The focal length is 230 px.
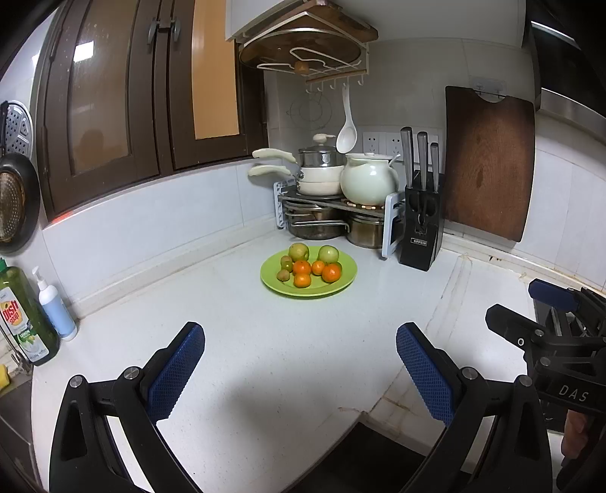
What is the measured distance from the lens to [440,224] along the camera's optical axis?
482mm

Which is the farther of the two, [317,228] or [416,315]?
[317,228]

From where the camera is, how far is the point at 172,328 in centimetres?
38.8

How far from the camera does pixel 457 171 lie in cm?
49.6

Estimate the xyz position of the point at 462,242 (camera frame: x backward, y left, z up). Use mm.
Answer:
(-575, -483, 45)

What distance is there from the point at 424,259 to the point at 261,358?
43.1cm

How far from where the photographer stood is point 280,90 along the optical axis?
2.123 ft

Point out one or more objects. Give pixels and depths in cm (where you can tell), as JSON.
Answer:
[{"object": "pots", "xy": [316, 224], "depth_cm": 65.9}, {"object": "small brownish fruits", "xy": [283, 274], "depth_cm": 50.6}, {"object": "rack", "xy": [322, 201], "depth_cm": 63.9}, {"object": "dish soap bottle", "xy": [23, 322]}]

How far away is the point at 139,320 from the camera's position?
40.3cm

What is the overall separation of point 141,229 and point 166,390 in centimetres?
56.8

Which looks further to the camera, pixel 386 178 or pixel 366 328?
pixel 386 178

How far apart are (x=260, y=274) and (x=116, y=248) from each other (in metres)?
0.382

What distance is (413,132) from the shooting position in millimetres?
557

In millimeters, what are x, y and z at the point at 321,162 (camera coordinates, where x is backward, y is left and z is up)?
(-645, -62, 280)

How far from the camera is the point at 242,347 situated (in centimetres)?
35.3

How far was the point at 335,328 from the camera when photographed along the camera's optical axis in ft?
1.250

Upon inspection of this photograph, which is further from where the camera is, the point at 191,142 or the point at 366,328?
the point at 191,142

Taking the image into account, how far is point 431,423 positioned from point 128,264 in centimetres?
69.8
